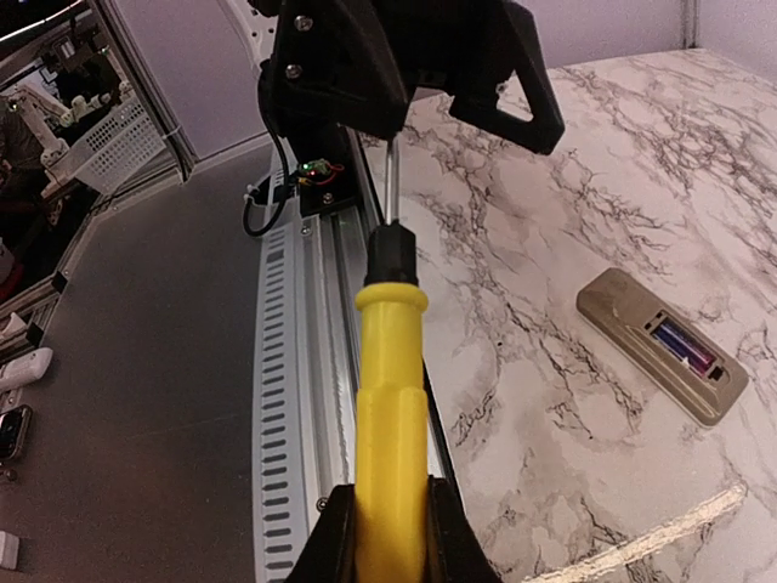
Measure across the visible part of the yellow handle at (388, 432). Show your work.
Physical size: about 1.5 cm
Edge pixels: (357, 432), (425, 432)
Size in pixels = 425 - 357 = 68 px
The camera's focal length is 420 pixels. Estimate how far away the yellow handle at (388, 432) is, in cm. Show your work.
Distance from the camera = focal length * physical size / size in pixels = 420 * 1.5 / 68 = 9.3 cm
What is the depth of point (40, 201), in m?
2.419
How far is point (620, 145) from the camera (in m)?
0.395
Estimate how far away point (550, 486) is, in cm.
20.5
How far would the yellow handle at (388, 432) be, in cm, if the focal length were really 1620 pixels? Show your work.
Distance from the camera = focal length * physical size / size in pixels = 1620 * 1.5 / 68 = 35.7 cm
